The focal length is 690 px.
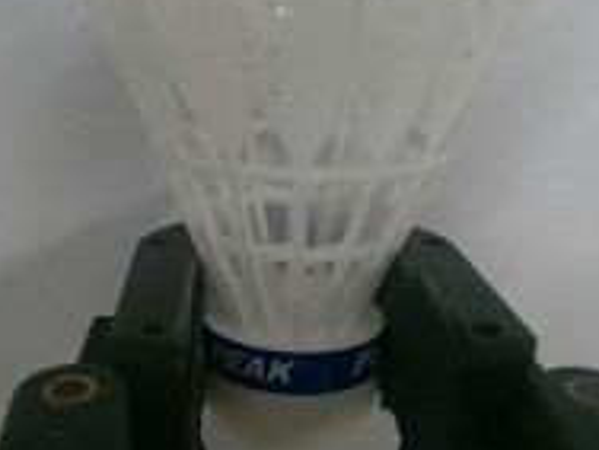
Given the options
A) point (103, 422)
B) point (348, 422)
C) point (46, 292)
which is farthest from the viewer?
point (46, 292)

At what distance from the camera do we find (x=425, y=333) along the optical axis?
0.078 meters

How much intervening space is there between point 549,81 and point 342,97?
0.225ft

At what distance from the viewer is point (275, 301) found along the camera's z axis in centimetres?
7.2

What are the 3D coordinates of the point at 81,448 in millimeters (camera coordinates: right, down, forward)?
(-19, 19, 58)

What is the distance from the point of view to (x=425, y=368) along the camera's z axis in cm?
7.8

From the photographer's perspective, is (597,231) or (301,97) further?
(597,231)

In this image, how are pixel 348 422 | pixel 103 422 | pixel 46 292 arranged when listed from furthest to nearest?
1. pixel 46 292
2. pixel 348 422
3. pixel 103 422

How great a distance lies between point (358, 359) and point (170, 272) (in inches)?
0.95

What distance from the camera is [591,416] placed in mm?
67

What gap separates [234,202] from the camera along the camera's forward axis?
6.7cm

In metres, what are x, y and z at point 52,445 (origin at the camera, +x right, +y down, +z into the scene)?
(-0.021, 0.019, 0.058)

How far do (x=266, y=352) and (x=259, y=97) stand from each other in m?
0.028

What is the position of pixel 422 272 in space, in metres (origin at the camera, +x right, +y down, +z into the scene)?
(0.014, 0.006, 0.083)

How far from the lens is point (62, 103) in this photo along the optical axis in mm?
112

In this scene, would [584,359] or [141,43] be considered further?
[584,359]

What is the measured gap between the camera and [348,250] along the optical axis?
0.235 ft

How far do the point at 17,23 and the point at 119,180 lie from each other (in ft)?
0.104

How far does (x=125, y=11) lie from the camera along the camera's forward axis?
61mm

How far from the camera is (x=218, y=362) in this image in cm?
7.7

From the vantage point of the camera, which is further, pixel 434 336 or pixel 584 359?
pixel 584 359
